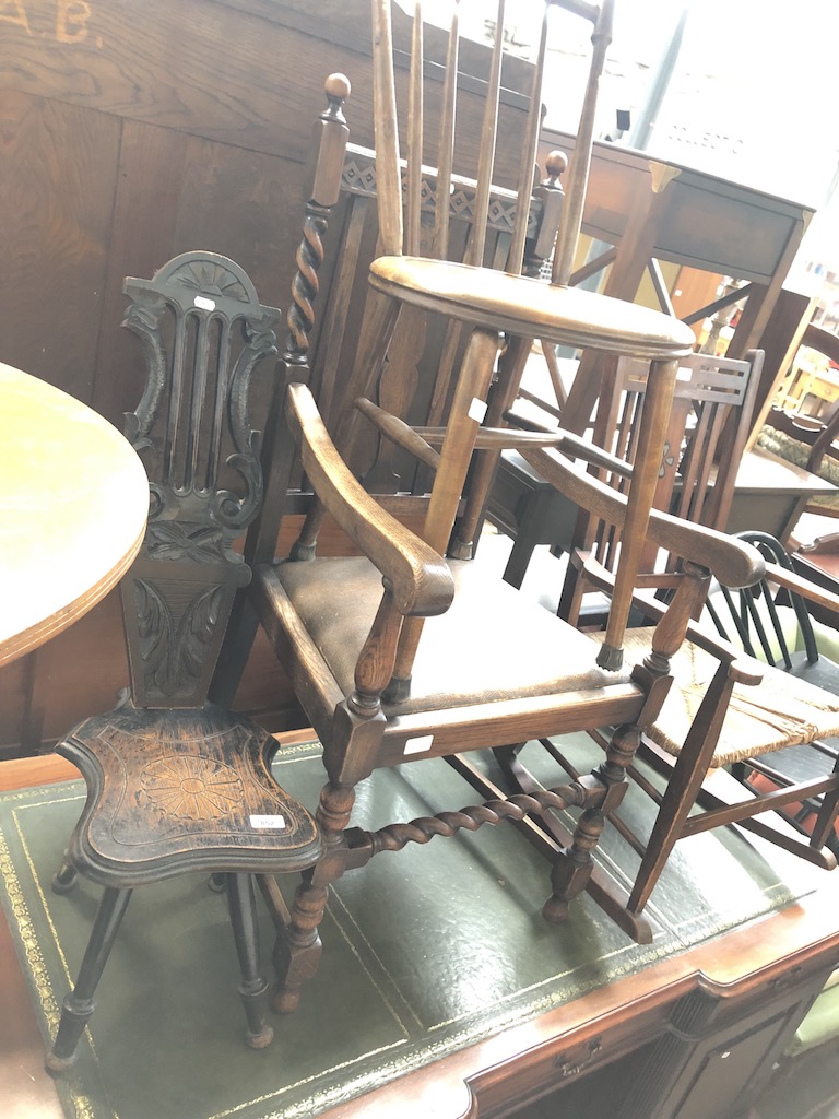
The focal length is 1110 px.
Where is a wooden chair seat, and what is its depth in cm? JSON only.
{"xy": [438, 674], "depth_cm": 149.8}
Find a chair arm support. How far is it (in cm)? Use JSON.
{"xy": [661, 523], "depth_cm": 162.2}
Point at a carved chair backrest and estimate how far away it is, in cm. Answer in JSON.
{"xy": [191, 467], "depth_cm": 156.8}
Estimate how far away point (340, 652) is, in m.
1.492
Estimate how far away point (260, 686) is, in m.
2.136
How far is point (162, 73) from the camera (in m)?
1.548
